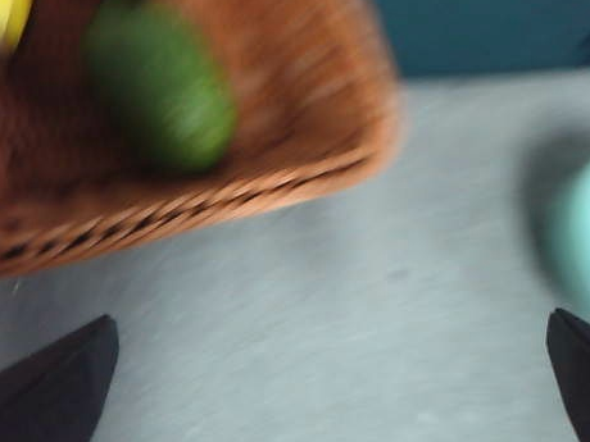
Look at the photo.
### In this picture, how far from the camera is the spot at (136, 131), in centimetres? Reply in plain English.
The distance from the camera to the spot at (136, 131) is 23.7 cm.

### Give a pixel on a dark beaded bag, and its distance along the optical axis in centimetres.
There isn't a dark beaded bag in this view.

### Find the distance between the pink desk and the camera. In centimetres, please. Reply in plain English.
I don't see a pink desk.

